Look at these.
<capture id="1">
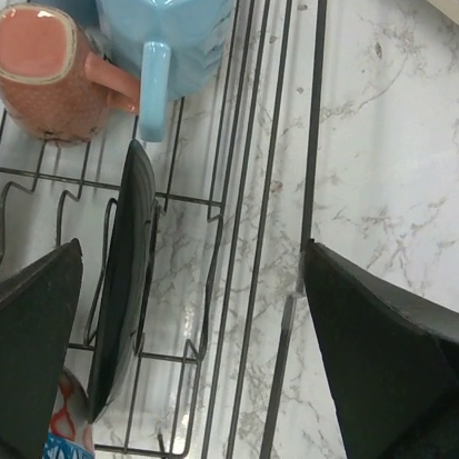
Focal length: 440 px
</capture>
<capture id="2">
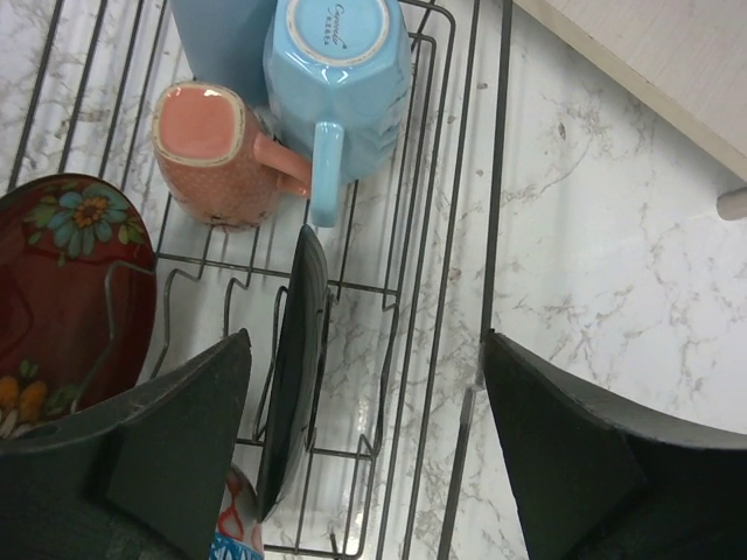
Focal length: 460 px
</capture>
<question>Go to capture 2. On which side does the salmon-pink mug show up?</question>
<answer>left</answer>
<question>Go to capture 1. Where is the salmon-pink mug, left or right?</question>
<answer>left</answer>
